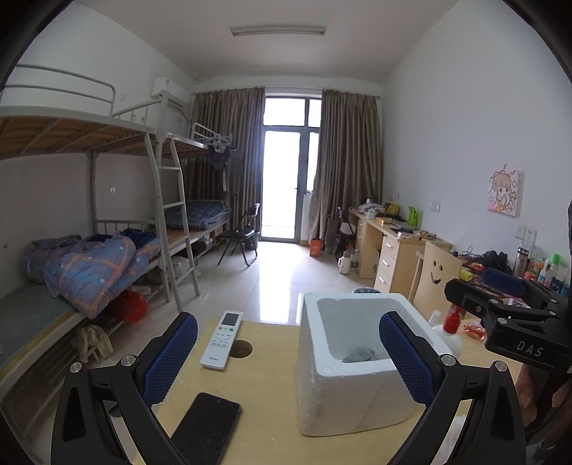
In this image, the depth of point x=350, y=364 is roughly 199 mm.
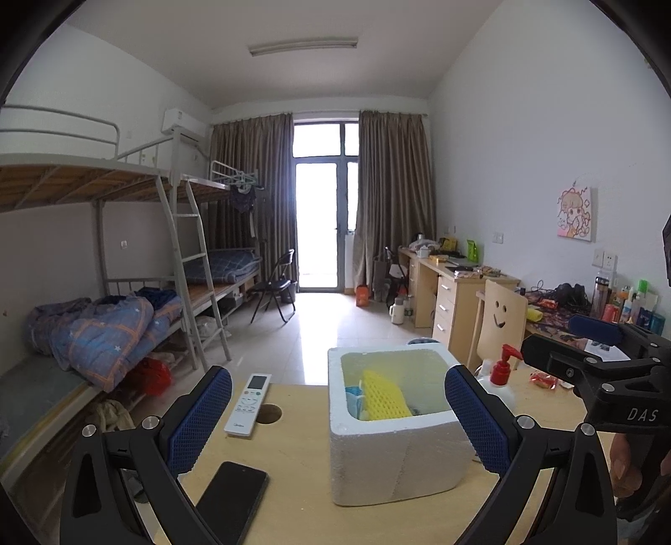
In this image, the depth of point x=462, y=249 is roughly 2613 mm.
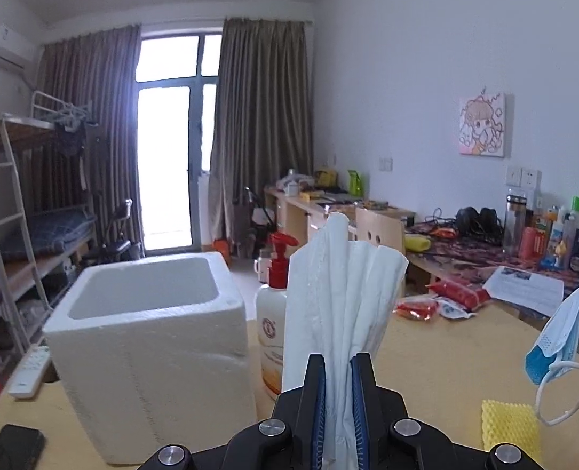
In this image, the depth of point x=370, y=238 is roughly 1178 mm.
